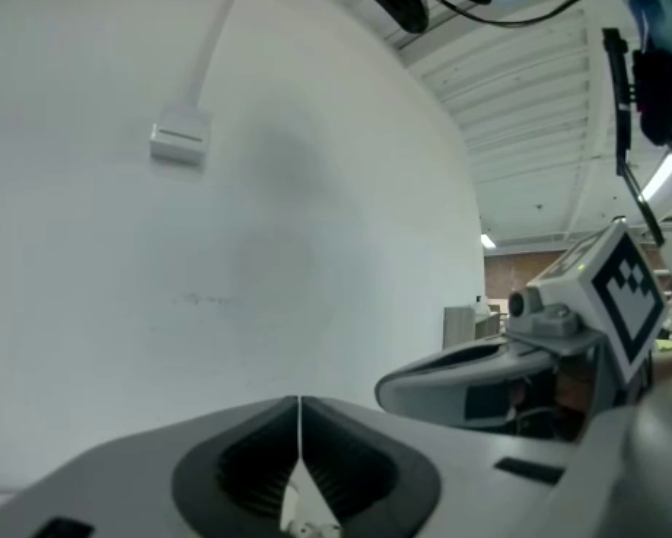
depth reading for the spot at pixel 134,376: 20.2 cm
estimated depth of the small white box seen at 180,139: 23.9 cm
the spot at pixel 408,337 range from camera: 65.8 cm
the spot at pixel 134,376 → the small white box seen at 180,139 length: 33.8 cm
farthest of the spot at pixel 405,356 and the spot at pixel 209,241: The spot at pixel 405,356
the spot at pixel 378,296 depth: 55.9 cm
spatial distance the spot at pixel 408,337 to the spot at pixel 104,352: 72.0 cm
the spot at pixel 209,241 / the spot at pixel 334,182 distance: 30.7 cm
